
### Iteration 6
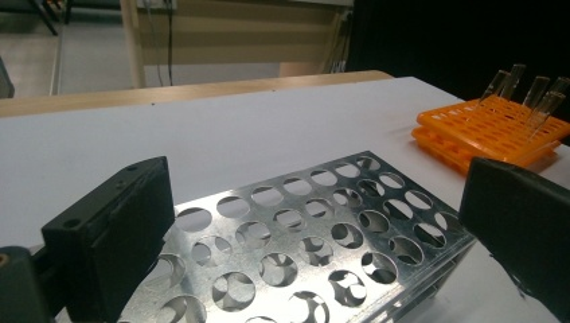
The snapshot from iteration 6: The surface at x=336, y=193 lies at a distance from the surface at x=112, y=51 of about 118 in.
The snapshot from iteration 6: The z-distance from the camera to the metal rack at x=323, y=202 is 7 in.

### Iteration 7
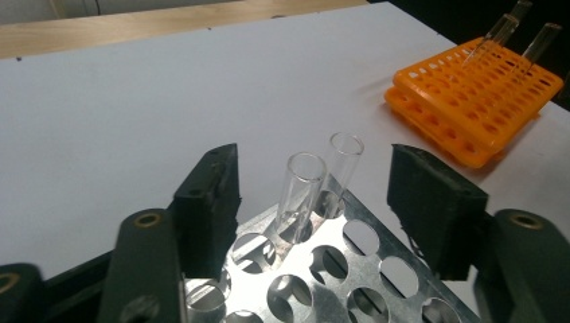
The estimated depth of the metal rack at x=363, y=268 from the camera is 5 in.
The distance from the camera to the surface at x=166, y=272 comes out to 2 in.
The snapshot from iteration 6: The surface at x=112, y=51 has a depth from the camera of 101 in.
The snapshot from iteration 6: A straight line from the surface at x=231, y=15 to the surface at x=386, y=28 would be 32 in long.

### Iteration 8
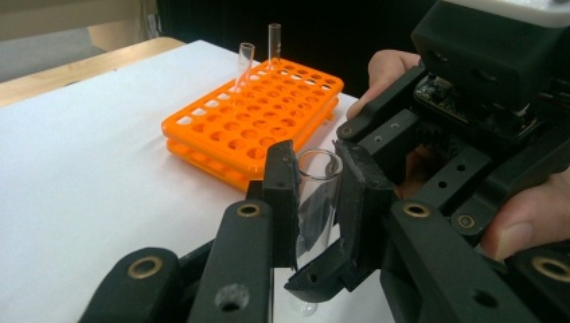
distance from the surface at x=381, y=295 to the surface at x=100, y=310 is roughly 9 in
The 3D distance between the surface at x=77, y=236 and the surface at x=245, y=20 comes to 47 in.
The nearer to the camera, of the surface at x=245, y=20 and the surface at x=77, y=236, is the surface at x=77, y=236.

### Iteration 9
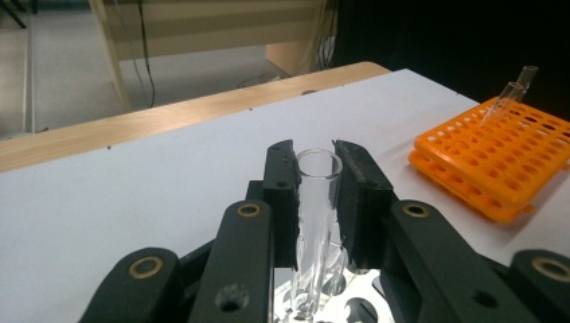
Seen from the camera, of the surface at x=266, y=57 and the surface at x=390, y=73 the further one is the surface at x=266, y=57.
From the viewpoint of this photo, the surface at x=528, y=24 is 35 in away.
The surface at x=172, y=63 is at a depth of 82 in.

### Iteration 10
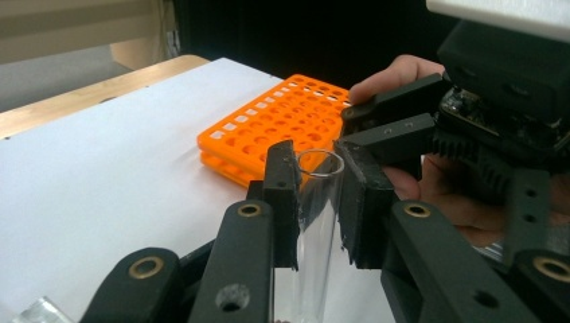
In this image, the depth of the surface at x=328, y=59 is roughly 44 in.
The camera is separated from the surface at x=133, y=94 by 18 in.
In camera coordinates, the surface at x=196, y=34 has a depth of 54 in.
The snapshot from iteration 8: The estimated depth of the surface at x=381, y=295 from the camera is 10 in.
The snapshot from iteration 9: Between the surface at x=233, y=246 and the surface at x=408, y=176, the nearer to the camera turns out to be the surface at x=233, y=246.
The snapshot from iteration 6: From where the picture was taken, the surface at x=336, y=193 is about 8 in away.
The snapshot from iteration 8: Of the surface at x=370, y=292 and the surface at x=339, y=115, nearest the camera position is the surface at x=370, y=292.
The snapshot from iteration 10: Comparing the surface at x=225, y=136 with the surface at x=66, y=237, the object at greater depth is the surface at x=225, y=136.
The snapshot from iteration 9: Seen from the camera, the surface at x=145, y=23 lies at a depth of 53 in.
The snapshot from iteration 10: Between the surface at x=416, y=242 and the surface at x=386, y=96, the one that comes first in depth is the surface at x=416, y=242.
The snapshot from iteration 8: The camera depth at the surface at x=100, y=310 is 2 in.
